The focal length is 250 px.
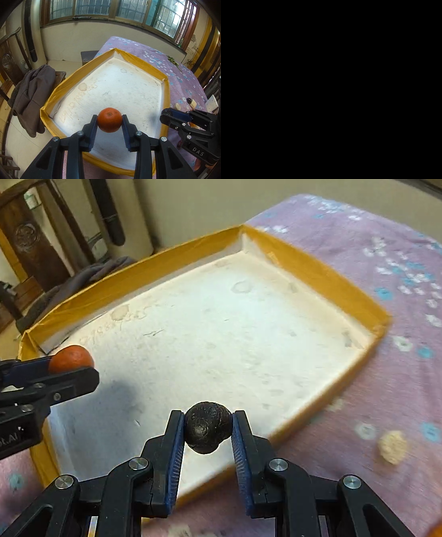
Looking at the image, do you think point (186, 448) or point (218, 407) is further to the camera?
point (186, 448)

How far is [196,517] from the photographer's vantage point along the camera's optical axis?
143 mm

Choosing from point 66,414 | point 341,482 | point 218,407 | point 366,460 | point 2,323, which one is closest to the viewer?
point 341,482

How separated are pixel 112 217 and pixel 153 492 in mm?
1800

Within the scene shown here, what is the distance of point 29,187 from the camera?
0.462 meters

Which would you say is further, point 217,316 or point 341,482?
point 217,316

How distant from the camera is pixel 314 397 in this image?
0.627 ft

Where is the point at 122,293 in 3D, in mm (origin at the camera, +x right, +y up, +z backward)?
(-114, 76, -264)

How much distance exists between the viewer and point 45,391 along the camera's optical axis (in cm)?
10.8

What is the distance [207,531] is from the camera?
136mm

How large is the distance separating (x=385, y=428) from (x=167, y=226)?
6.448 ft

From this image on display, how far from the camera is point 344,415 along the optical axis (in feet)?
0.590

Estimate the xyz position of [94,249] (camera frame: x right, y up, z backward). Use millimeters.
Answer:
(-1025, 892, -1680)

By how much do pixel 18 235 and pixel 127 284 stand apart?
2.197 feet

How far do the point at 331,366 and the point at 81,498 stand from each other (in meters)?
0.209

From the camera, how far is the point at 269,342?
0.227 m

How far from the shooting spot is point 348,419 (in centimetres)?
17.7

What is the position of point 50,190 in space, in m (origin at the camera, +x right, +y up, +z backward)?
(-0.576, 0.580, -0.543)

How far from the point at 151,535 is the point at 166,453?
0.108m

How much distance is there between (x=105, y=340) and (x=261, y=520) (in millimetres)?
223

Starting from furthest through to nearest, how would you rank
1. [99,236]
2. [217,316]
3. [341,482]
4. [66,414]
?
[99,236]
[217,316]
[66,414]
[341,482]

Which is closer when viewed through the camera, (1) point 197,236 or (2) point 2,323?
(2) point 2,323

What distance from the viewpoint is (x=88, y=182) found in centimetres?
116.5
